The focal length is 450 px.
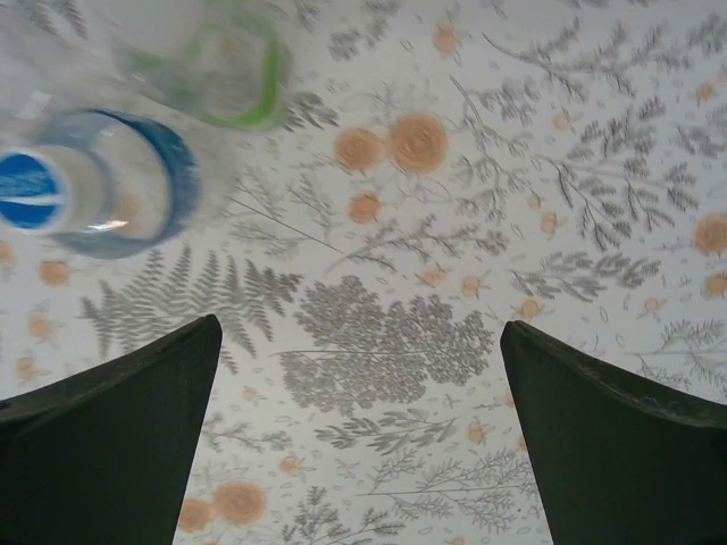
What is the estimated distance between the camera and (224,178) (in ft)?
0.981

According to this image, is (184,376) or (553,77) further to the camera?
(553,77)

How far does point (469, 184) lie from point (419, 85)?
7.3cm

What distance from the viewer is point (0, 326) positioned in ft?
1.039

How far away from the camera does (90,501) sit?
0.079 meters

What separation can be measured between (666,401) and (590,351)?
0.277 metres

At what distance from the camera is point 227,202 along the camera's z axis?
11.90 inches

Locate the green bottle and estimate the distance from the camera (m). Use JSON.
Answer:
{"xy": [217, 58], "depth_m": 0.283}

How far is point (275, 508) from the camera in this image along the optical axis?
352 mm

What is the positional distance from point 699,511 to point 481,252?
0.838 feet

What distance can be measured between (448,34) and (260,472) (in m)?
0.342

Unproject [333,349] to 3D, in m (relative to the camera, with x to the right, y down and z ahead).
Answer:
(-0.024, 0.057, 0.326)

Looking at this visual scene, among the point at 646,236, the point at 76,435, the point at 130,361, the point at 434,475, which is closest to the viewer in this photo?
the point at 76,435

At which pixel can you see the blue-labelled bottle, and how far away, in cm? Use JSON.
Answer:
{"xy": [103, 187], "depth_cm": 16.1}

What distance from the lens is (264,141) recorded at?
294 mm

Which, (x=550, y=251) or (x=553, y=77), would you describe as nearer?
(x=553, y=77)

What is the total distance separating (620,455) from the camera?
80 millimetres

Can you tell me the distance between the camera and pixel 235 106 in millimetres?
289

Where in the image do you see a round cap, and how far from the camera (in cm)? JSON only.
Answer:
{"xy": [28, 191], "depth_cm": 14.5}

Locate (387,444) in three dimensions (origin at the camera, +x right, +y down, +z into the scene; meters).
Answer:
(0.017, 0.134, 0.343)
